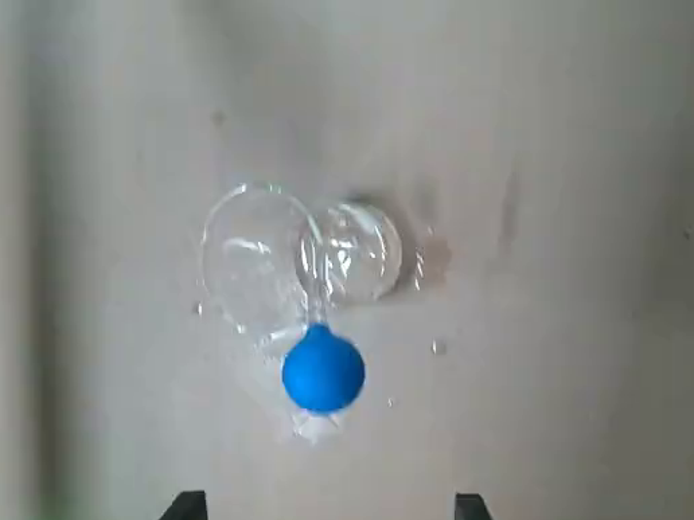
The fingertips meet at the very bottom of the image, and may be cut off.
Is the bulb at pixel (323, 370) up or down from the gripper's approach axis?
The gripper should go up.

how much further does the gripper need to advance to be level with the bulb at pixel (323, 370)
54 mm ahead.

